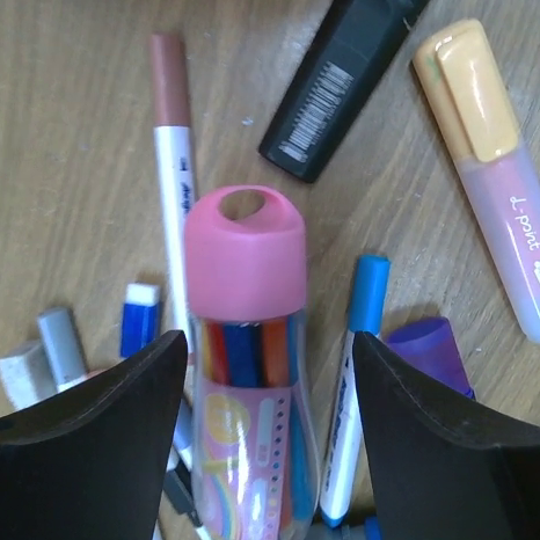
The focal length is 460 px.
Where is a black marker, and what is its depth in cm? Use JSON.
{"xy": [337, 87], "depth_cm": 15.0}
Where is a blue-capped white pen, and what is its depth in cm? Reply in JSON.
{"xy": [367, 297], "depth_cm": 17.4}
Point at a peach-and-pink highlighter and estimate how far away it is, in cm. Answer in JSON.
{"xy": [498, 175], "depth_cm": 15.3}
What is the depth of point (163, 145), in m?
0.161
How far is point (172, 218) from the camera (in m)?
0.169
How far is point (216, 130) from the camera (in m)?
0.169
